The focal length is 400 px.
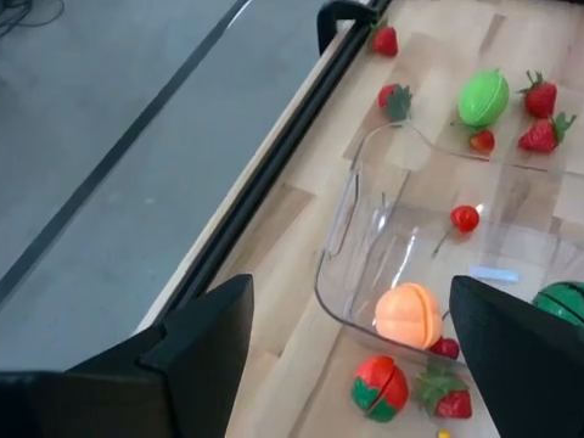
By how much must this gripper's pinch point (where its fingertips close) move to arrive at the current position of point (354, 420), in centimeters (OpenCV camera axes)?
(3.4, 14.3, 20.5)

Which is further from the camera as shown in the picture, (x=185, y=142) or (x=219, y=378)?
(x=185, y=142)

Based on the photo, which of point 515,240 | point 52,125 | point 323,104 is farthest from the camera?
point 52,125

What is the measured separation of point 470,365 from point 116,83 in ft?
7.037

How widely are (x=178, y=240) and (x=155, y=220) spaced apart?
137mm

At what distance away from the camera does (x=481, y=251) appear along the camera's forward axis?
359mm

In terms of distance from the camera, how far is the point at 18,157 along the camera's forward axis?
1.810m

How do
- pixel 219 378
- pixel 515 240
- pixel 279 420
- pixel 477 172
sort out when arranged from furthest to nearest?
1. pixel 477 172
2. pixel 515 240
3. pixel 279 420
4. pixel 219 378

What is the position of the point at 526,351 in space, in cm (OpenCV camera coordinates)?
(4.4, 2.5, 7.1)

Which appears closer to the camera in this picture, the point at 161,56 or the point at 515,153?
the point at 515,153

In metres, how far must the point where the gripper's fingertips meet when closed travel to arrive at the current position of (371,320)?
0.256

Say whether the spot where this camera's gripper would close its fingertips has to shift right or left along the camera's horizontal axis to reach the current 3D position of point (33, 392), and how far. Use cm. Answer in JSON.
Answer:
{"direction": "left", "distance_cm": 4.0}

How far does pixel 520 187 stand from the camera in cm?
38.2

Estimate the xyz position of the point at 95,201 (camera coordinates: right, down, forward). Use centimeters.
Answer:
(-77.3, -6.9, 160.2)

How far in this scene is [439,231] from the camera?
0.376 m

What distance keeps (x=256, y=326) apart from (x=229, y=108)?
1.470m

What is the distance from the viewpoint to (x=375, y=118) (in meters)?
0.456

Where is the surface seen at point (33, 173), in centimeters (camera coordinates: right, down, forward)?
(-110.0, -19.4, 174.3)

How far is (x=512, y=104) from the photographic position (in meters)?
0.432

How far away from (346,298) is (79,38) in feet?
7.815

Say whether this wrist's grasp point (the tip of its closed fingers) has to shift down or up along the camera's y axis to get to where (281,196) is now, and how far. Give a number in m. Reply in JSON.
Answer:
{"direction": "up", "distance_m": 0.044}

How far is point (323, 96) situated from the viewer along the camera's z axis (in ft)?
1.563

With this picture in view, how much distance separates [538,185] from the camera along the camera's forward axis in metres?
0.380

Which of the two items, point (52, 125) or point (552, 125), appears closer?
point (552, 125)

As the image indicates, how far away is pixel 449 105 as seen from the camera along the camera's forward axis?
44.6 centimetres

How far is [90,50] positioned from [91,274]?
4.226 ft

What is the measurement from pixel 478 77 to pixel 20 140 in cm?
204.8
